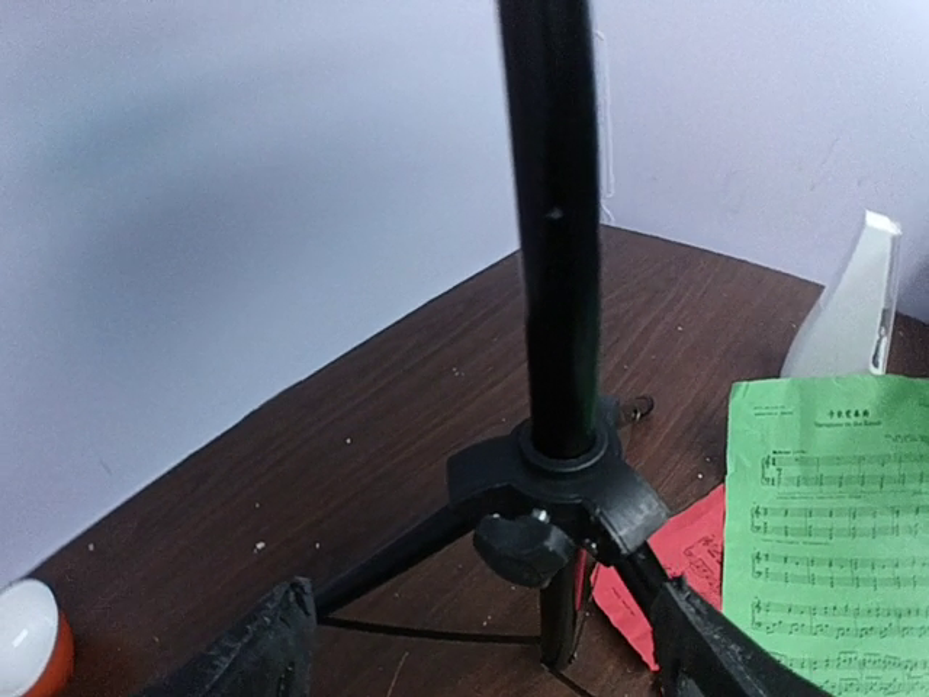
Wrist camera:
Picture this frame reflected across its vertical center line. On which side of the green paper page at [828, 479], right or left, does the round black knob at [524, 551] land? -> right
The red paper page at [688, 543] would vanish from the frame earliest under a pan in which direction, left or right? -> left
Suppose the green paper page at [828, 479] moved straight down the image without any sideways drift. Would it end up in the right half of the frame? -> yes
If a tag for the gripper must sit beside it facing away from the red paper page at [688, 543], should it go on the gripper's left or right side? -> left
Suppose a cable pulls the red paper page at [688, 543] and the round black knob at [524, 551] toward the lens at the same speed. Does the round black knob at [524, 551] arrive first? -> yes
